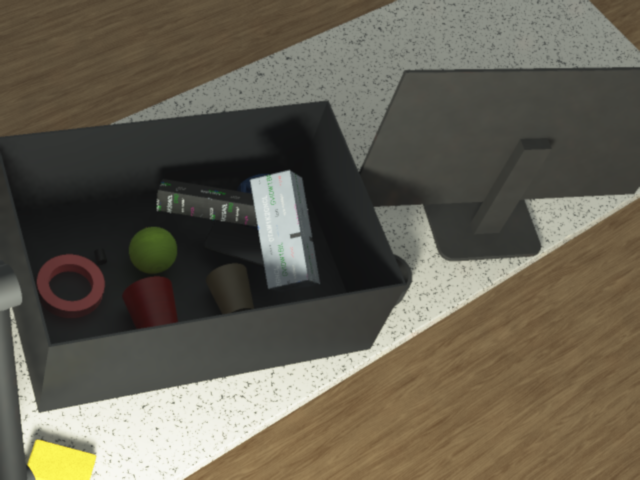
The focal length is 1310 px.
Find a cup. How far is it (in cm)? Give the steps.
Position in the image: (151, 302)
Edge pixels: (126, 306), (173, 298)
Apparent size = sqrt((173 - 126)**2 + (306 - 298)**2) = 48 px
Physical size ~ 8.1 cm
Distance from the camera = focal length * physical size / apparent size = 1310 * 8.1 / 48 = 221.1 cm
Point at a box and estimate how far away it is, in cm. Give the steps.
Position in the image: (285, 232)
Edge pixels: (274, 174), (294, 289)
Apparent size = sqrt((294 - 274)**2 + (289 - 174)**2) = 117 px
Physical size ~ 19.9 cm
Distance from the camera = focal length * physical size / apparent size = 1310 * 19.9 / 117 = 222.8 cm
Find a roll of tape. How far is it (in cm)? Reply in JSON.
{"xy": [70, 306], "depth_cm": 222.6}
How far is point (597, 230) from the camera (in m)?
3.81
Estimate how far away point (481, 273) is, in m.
2.52
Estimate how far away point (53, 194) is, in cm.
232.9
